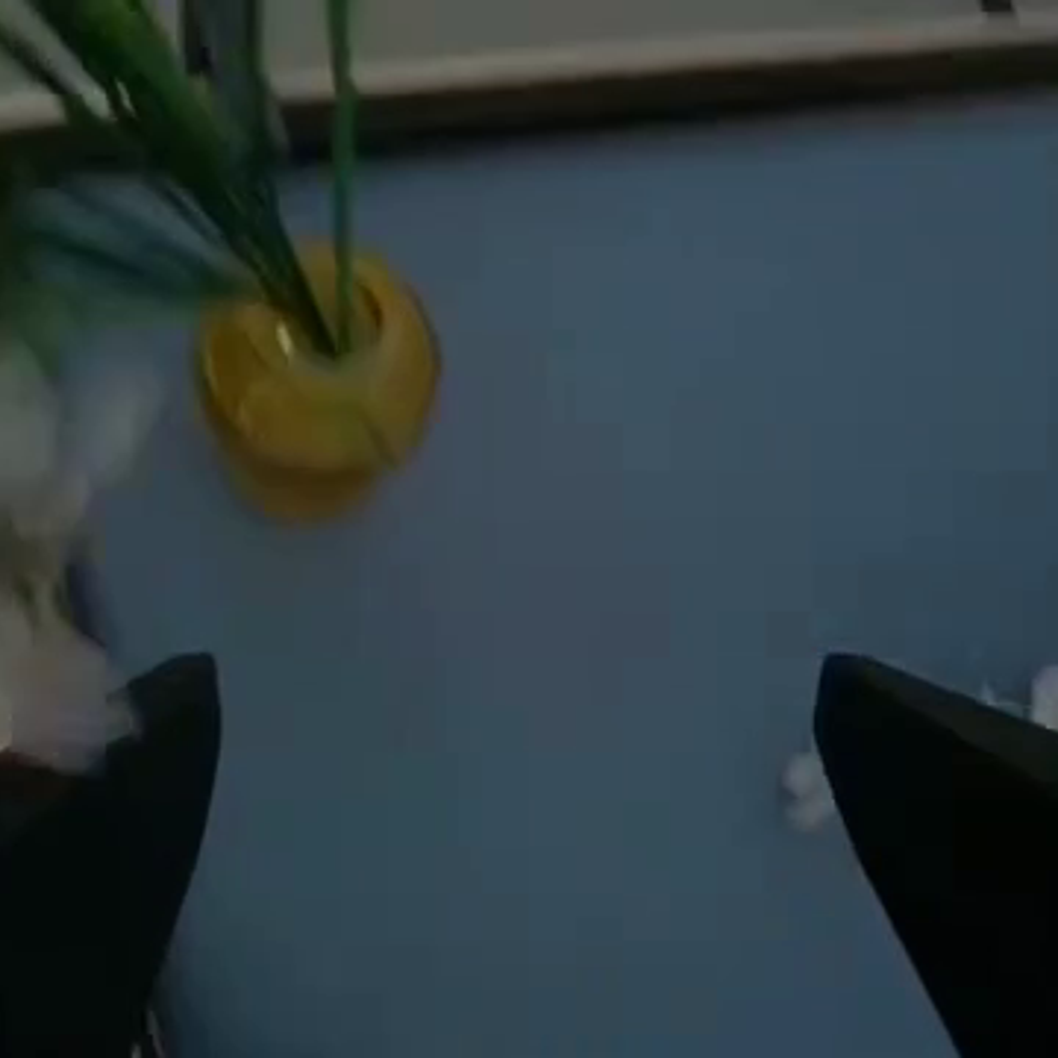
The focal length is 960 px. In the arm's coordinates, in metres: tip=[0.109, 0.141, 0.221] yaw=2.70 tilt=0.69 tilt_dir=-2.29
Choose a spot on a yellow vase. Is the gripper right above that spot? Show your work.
Yellow vase: at (318, 377)
Going straight down, the gripper lands at: (329, 795)
Gap right in the picture ≈ -0.016 m
Gap up in the picture ≈ 0.103 m
Picture right, in the arm's axes = (cos(yaw), sin(yaw)) = (cos(2.70), sin(2.70)) = (-0.904, 0.427)
Picture up, in the arm's axes = (-sin(yaw), cos(yaw)) = (-0.427, -0.904)
Move = gap right · picture right + gap up · picture up = -0.016 · (-0.904, 0.427) + 0.103 · (-0.427, -0.904) = (-0.030, -0.100) m
Goal = tip + move = (0.109, 0.141) + (-0.030, -0.100) = (0.079, 0.041) m
Distance to move = √((-0.030)² + (-0.100)²) = 0.104 m
Lined up (within 0.02 m)? 0.104 ≥ 0.02, so no
